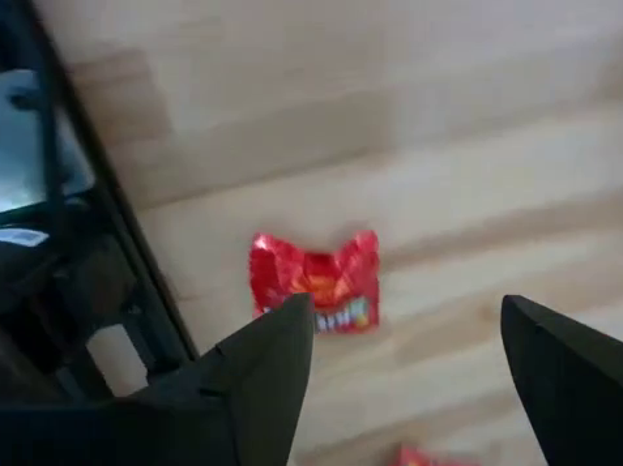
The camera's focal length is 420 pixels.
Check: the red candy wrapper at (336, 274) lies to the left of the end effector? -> yes
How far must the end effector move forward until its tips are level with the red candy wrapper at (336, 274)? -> approximately 0.106 m
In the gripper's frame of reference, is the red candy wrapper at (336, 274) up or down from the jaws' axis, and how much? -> 0.038 m down
